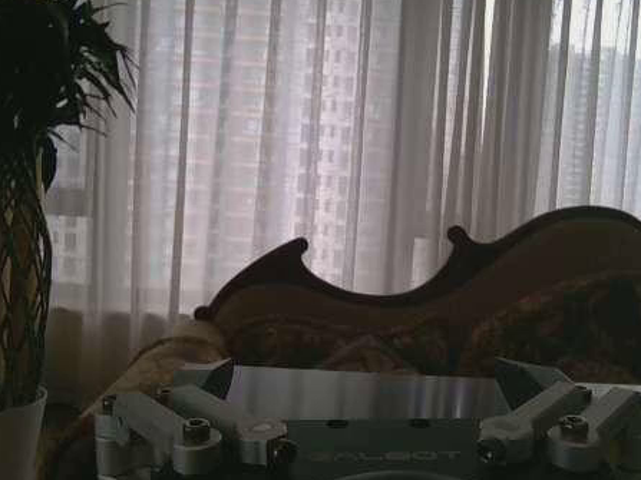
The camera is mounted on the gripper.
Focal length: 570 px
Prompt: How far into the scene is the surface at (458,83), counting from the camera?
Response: ~253.7 cm

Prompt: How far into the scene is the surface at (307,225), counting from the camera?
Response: ~253.3 cm

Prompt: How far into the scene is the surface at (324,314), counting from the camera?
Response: ~185.6 cm

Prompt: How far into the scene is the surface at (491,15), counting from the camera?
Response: ~254.5 cm

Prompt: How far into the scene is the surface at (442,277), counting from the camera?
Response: ~197.9 cm

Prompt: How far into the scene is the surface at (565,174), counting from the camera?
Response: ~260.5 cm

